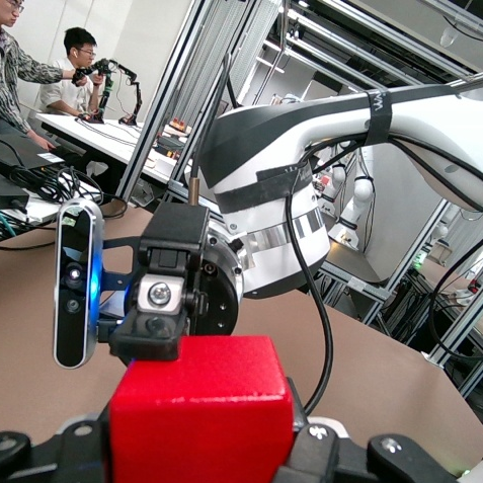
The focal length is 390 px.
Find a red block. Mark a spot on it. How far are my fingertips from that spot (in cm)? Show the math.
Where the fingertips would meet: at (208, 395), depth ≈ 16.4 cm
Red block: at (204, 419), depth ≈ 10.6 cm
Forward = object depth − fingertip depth = 10.6 − 16.4 = -5.8 cm
Right of the fingertips ≈ 0.2 cm
Down from the fingertips ≈ -1.5 cm
Total distance = √(forward² + right² + down²) = √((-5.8)² + 0.2² + (-1.5)²) = 6.0 cm
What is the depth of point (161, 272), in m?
0.16
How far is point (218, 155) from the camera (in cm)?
36.3
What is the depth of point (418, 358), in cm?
125.7
